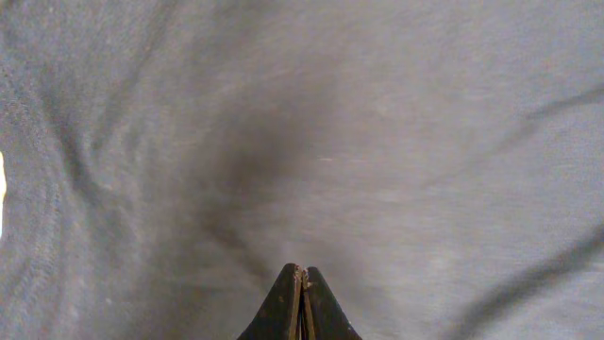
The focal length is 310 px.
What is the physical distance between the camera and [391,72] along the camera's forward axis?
167mm

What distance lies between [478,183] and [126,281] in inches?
7.80

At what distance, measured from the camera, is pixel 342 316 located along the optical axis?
0.204 ft

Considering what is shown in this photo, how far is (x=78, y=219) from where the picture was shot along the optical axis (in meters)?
0.16

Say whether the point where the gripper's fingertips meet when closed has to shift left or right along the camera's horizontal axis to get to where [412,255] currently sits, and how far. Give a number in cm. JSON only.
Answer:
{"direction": "right", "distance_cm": 6.2}

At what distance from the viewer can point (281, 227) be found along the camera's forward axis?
0.539ft

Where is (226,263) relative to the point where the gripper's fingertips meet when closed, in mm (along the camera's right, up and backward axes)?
(-39, -16, -67)

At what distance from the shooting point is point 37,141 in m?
0.15

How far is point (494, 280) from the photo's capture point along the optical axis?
0.569ft

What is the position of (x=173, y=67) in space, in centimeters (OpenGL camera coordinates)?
(-6.7, 5.4, -15.8)

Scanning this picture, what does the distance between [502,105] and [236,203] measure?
158 millimetres

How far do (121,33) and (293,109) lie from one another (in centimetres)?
9.6

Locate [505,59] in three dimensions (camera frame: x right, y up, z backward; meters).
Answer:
(0.114, 0.063, -0.171)

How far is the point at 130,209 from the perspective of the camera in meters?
0.16

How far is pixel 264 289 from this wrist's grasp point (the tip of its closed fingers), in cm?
7.8

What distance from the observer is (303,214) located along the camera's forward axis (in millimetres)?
165

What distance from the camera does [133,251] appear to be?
159 mm

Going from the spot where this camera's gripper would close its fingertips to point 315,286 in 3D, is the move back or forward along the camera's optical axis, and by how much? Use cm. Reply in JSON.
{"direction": "back", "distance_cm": 1.9}

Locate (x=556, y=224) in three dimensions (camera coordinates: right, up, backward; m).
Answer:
(0.147, -0.031, -0.176)

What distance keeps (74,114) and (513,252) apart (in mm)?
250

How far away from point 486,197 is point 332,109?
10.1cm

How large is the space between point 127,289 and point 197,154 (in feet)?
0.26
